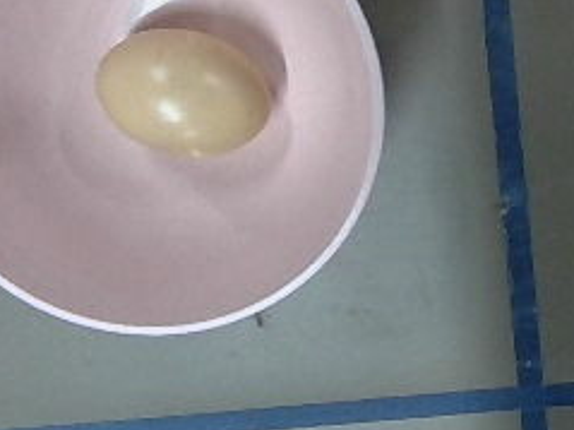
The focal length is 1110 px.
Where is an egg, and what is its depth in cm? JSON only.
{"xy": [176, 90], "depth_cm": 37.0}
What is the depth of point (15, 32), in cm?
37.9
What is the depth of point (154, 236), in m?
0.396
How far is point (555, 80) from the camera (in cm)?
40.3
